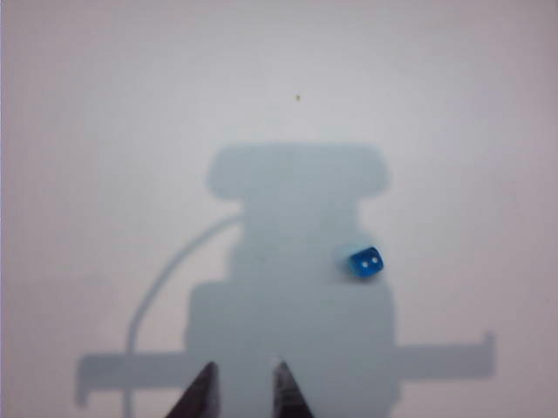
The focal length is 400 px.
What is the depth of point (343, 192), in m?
0.19
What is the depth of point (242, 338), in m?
0.18
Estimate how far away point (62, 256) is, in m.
0.18
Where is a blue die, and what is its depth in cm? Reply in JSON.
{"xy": [364, 263], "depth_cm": 17.6}
